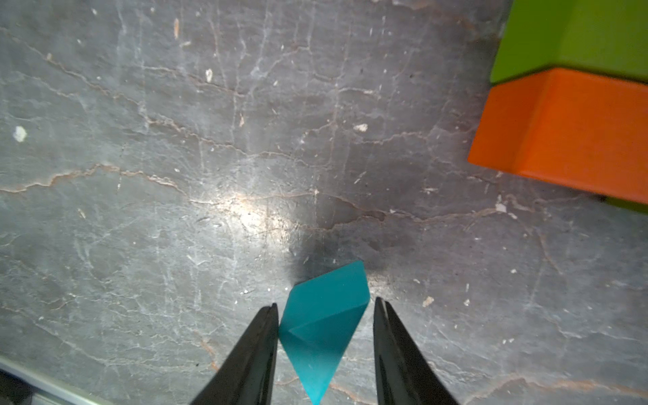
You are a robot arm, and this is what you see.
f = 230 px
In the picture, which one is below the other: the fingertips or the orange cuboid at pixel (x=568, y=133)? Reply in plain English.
In the picture, the fingertips are below the orange cuboid at pixel (x=568, y=133).

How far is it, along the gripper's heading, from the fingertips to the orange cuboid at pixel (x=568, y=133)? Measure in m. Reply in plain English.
Depth-wise, along the approach, the orange cuboid at pixel (x=568, y=133) lies in front of the fingers by 0.009 m.

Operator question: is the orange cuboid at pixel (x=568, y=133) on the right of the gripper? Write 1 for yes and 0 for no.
1

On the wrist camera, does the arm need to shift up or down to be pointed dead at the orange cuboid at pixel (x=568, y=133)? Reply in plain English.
In my own camera frame, to point at the orange cuboid at pixel (x=568, y=133) I have to go up.

